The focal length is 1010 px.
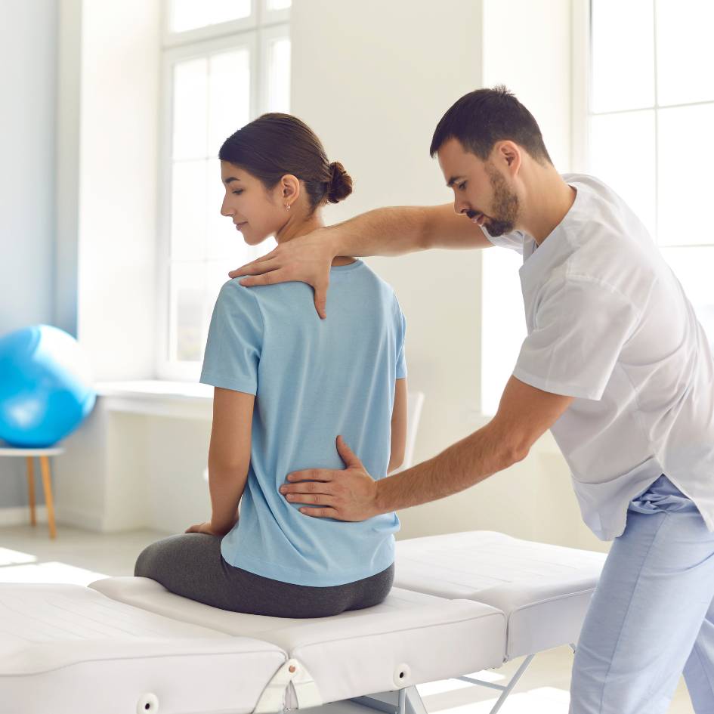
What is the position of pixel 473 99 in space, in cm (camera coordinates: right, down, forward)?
(18, -40, 159)

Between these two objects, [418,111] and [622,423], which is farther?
[418,111]

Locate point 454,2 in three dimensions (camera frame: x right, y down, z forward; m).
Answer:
(0.36, -1.30, 3.72)

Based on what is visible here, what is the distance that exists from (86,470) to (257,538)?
3955mm

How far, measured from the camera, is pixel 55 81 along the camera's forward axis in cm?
555

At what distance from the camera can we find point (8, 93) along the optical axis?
5379 mm

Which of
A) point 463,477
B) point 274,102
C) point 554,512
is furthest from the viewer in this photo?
point 274,102

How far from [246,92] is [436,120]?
5.97 ft

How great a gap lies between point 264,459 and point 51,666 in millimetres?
474

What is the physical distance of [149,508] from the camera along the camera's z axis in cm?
537

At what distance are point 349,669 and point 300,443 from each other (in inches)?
14.3

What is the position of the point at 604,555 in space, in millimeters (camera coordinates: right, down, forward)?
(522, 418, 2135)

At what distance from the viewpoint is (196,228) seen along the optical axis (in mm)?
5562

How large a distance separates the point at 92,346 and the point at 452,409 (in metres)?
2.43

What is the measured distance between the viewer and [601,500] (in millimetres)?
1618

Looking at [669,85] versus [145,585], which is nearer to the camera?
[145,585]

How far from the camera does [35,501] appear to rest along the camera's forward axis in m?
5.41

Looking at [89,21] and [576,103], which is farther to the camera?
[89,21]

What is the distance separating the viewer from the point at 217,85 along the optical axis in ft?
17.8

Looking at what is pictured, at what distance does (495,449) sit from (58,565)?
3256mm

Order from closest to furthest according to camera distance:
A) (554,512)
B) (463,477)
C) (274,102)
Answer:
1. (463,477)
2. (554,512)
3. (274,102)

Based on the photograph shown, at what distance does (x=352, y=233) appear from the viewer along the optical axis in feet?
5.96

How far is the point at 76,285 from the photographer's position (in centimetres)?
538
